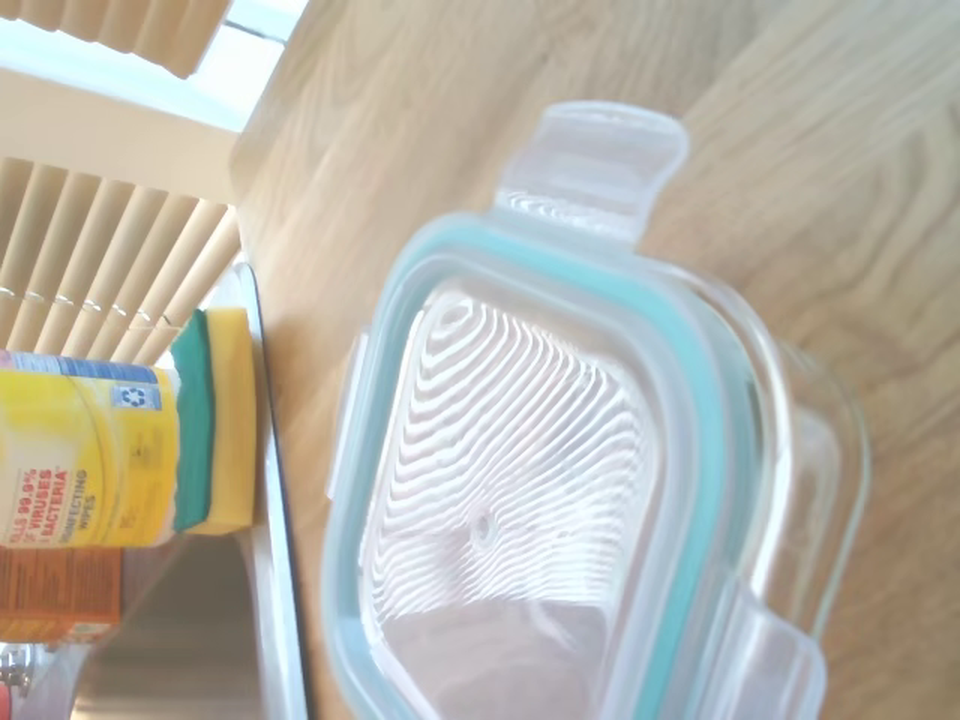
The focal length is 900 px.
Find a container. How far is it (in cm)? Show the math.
Location: (87, 428)
Endpoints: (89, 362), (89, 545)
Apparent span = 545 - 362 = 183 px
True span ≈ 9.9 cm
Depth = focal length × true span / apparent span = 900 × 9.9 / 183 = 48.7 cm
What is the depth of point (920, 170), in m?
0.19
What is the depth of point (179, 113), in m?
0.56
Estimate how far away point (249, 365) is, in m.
0.43
